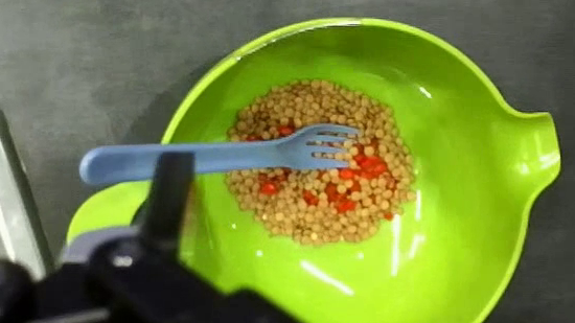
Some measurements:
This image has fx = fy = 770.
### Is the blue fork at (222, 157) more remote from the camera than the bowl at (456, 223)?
Nope

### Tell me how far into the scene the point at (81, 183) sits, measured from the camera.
Approx. 43 cm

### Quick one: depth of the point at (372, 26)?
Approx. 35 cm

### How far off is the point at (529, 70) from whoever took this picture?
Approx. 46 cm

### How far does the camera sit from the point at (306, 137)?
Approx. 41 cm

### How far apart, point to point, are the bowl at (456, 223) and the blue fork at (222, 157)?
Approx. 14 cm

